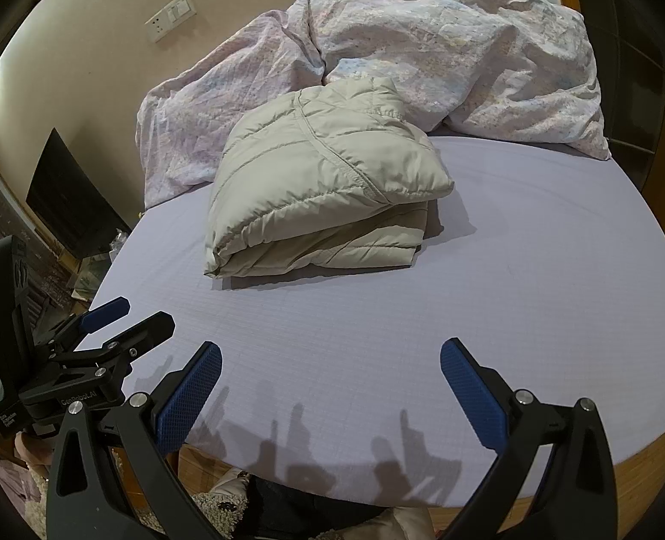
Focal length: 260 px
Relative to the camera, pixel (x=511, y=106) sits at a depth of 30.9 cm.
Between pixel (x=130, y=374) and pixel (x=506, y=131), the nearer to the camera turns out to be pixel (x=130, y=374).
As the crow flies, pixel (x=383, y=454) to pixel (x=142, y=81) is 105.5 cm.
Pixel (x=411, y=259) appears at a camera distance of 27.5 cm.
The depth of pixel (x=142, y=81) is 51.5 cm.
In the real scene, pixel (x=511, y=106) and pixel (x=411, y=259) are separated by 35.0 cm, point to point.
The distance separating pixel (x=506, y=131) and pixel (x=260, y=147) is roughly 41.5 cm.
In camera coordinates, pixel (x=383, y=454) has a depth of 17.4 cm.
